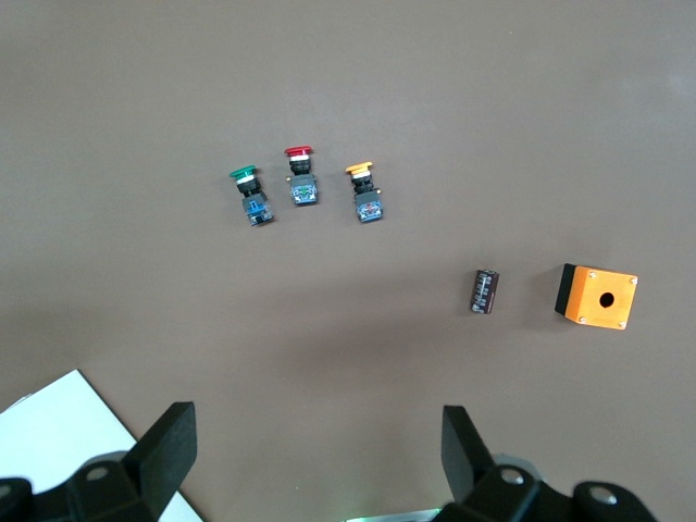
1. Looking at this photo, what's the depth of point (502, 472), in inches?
4.2 in
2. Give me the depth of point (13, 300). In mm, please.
633 mm
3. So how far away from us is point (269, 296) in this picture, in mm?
638 mm
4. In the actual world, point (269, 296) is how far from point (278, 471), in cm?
29.3 cm
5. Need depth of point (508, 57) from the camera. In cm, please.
58.9 cm
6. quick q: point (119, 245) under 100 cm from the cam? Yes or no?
Yes
